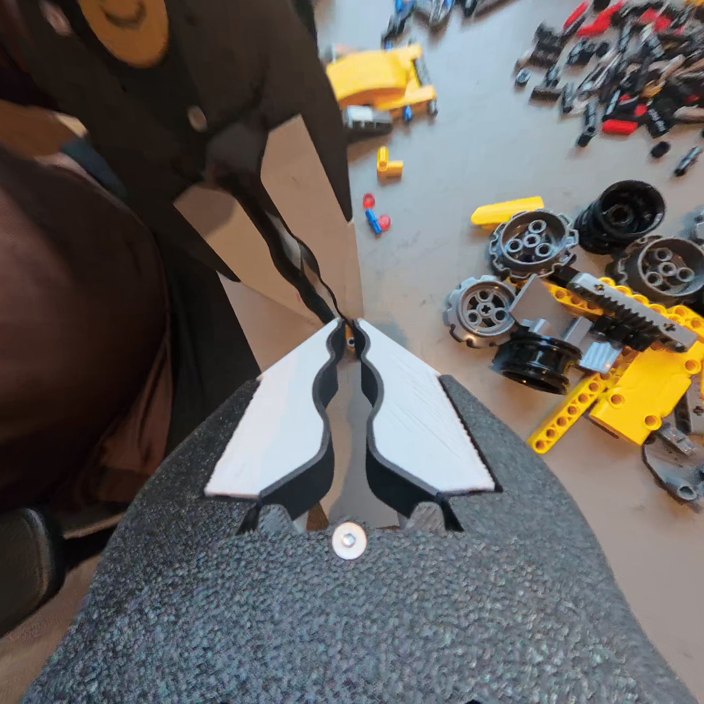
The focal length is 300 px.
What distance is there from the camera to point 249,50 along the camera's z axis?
0.305 ft

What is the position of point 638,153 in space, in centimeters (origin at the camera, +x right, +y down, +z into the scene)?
(16.3, -11.3, 16.8)

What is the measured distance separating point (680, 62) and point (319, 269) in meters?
0.226

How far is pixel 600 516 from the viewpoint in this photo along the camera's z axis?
14.7 cm

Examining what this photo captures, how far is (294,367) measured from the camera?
0.332 feet

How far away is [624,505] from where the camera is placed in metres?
0.146

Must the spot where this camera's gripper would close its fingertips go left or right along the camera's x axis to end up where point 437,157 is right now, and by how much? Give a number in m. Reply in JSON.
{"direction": "right", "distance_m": 0.054}

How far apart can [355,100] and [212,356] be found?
239 mm

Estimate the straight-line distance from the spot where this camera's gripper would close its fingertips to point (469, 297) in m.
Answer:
0.066

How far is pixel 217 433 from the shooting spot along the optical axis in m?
0.077

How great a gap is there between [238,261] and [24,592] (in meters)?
0.260

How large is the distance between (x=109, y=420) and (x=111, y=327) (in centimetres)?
9.0

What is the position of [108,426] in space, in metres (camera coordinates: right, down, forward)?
(-0.230, 0.070, 0.279)

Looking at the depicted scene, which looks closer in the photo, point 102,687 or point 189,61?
point 102,687

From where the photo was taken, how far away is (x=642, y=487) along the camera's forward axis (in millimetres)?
147

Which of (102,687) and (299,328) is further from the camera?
(299,328)

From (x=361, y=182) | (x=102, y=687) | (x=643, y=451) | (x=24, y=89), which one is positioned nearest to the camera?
(x=102, y=687)

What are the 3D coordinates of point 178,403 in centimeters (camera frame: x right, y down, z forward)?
(-17.0, 5.1, 29.0)

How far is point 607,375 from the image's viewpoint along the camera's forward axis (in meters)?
0.150

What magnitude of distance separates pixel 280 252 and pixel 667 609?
9.82 inches

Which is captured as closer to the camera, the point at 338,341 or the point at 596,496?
the point at 338,341

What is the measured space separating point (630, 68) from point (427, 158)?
0.388ft

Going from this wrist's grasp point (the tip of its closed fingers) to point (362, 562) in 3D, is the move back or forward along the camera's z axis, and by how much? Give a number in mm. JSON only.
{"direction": "back", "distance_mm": 102}

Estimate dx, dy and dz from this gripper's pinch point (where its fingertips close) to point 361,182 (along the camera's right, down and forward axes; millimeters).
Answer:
(7, -96, 38)

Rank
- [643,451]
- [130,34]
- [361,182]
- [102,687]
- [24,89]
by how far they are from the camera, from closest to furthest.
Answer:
[102,687] < [130,34] < [643,451] < [361,182] < [24,89]

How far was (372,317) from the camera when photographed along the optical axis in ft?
0.586

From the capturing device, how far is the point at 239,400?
0.286 ft
